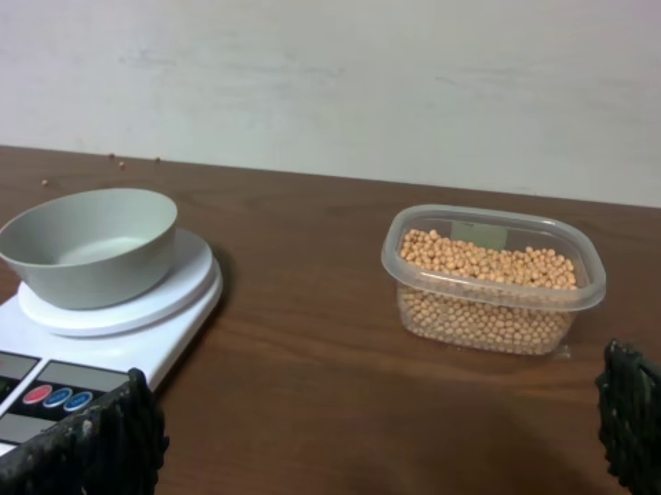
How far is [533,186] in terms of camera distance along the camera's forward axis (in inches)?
22.49

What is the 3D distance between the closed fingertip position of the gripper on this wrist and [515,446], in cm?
22.4

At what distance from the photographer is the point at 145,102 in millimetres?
647

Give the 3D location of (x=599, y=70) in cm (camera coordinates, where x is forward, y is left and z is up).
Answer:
(48.2, -30.7, 20.2)

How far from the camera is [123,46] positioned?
61.2 centimetres

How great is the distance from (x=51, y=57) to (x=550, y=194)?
2.324 feet

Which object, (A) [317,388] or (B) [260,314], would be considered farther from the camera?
(B) [260,314]

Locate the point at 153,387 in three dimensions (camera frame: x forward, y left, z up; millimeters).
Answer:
(300, 115, -91)

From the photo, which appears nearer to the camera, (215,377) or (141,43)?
(215,377)

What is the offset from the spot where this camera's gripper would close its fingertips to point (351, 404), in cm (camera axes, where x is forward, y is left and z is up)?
(20.6, -0.8, -7.2)

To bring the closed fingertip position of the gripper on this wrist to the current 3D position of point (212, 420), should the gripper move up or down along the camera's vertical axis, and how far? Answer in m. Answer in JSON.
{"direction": "down", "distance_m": 0.077}

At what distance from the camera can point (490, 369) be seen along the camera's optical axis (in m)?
0.32

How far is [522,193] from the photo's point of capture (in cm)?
58.0

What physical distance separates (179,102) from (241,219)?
226mm

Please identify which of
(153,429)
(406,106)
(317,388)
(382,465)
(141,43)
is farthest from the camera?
(141,43)

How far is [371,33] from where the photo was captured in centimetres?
52.7

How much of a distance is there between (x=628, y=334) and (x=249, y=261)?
0.35m

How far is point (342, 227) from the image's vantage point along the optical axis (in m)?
0.51

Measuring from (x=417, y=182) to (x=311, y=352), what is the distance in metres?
0.34

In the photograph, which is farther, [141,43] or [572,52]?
[141,43]

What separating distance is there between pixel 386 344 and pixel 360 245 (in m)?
0.15

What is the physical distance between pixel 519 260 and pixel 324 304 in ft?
0.56

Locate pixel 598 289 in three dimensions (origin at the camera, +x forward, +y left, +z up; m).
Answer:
(0.287, -0.180, -0.028)

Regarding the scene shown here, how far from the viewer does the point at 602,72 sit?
482mm

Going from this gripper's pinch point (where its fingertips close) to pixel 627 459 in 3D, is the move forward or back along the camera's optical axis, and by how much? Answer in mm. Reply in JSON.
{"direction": "back", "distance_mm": 21}

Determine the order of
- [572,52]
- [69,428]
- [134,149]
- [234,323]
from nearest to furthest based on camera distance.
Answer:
1. [69,428]
2. [234,323]
3. [572,52]
4. [134,149]

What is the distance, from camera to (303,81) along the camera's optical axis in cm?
57.6
